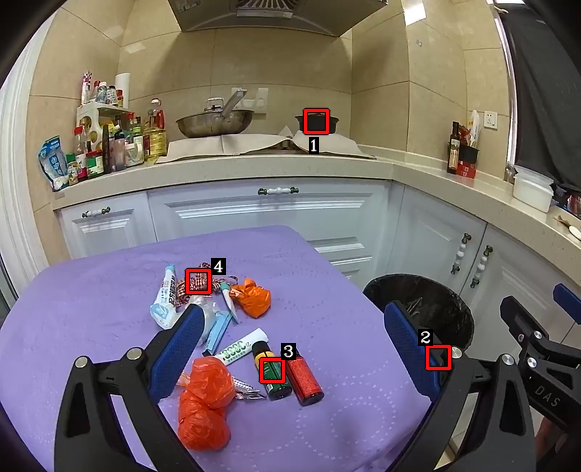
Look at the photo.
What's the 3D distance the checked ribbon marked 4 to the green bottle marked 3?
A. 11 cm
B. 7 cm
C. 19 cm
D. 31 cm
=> C
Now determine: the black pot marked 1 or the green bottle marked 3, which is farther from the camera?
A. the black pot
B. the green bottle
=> A
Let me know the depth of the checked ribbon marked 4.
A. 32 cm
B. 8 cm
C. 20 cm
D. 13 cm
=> A
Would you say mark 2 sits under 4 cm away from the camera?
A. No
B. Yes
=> A
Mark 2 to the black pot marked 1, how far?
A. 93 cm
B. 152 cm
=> A
